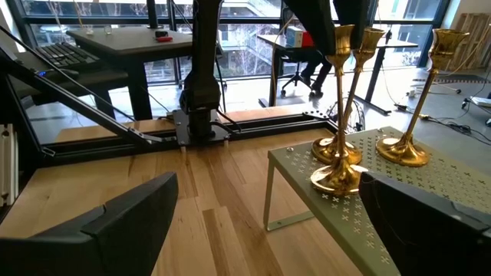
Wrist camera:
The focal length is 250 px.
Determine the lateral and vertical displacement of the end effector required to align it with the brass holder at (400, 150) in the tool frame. right 19.2 centimeters; down 7.8 centimeters
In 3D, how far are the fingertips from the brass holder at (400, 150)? 29.7 centimeters
